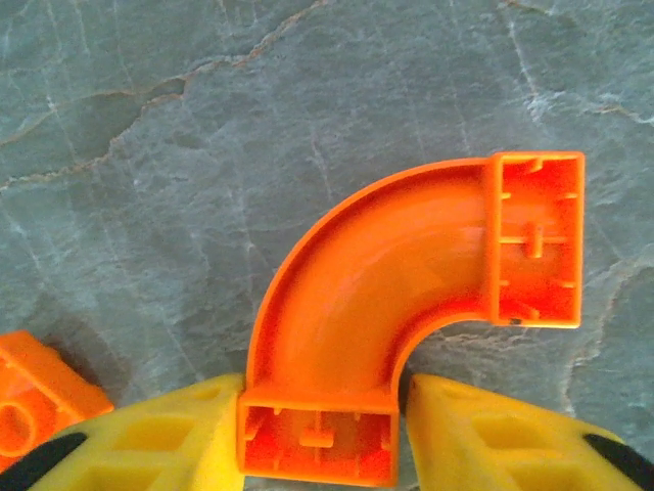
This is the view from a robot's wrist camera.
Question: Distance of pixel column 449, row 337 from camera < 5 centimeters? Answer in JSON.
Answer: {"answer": false}

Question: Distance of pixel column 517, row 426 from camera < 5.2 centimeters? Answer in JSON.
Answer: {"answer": false}

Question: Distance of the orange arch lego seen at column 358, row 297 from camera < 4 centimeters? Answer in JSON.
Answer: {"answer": false}

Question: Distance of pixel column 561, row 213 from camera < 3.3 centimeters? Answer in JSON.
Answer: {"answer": false}

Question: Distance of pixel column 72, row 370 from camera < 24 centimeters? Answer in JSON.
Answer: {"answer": true}

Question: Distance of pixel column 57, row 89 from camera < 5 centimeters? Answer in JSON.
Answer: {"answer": false}

